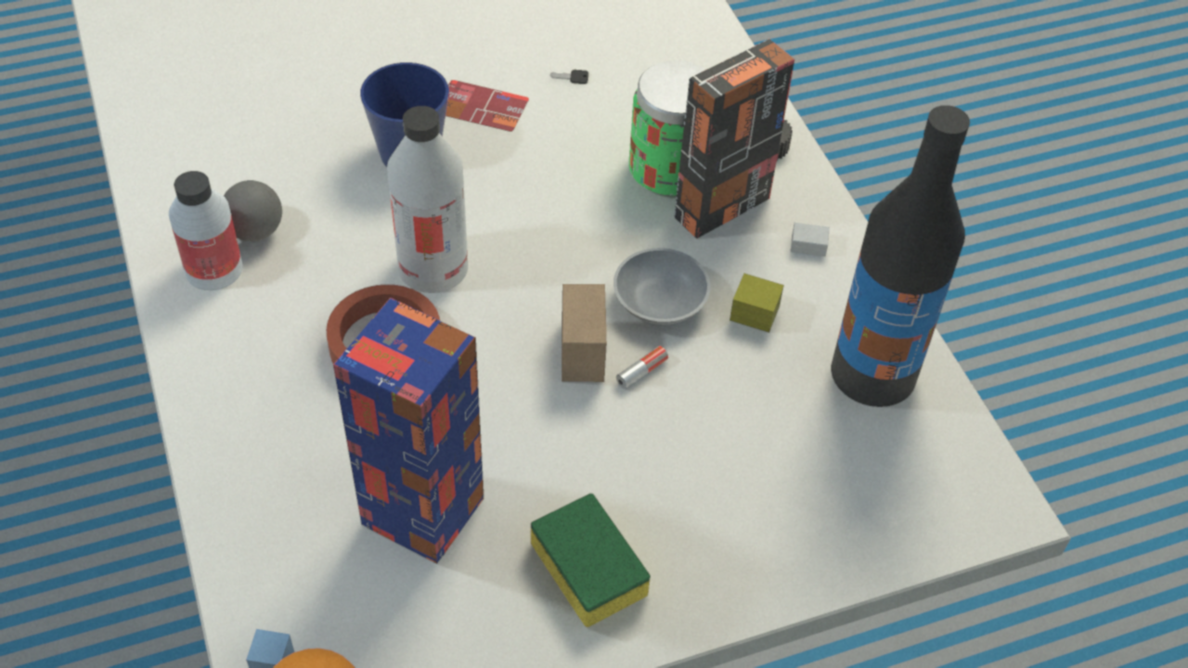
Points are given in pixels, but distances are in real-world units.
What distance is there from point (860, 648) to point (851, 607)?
963 mm

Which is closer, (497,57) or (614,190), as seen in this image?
(614,190)

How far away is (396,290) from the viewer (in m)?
1.29

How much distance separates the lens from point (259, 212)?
4.326 feet

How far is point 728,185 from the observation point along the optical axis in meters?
1.35

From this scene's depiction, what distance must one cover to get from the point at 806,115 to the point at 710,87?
154.4cm

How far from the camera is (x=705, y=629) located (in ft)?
3.68

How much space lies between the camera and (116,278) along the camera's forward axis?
8.012 feet

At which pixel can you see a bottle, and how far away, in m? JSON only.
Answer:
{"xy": [428, 205], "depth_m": 1.236}

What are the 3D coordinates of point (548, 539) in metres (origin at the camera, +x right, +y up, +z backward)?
(-0.036, -0.160, -1.130)

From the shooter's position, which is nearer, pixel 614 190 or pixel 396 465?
pixel 396 465

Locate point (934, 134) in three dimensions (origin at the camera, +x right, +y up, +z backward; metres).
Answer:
(0.245, 0.144, -1.047)

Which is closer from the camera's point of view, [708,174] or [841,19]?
[708,174]

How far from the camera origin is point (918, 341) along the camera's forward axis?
119.5 centimetres

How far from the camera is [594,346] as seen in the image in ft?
4.03

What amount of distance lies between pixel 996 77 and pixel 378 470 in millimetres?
2079

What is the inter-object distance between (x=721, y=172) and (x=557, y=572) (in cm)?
41.4

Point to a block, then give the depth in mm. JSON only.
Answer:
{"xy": [268, 648], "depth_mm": 1069}

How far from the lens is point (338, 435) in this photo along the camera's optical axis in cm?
122.3
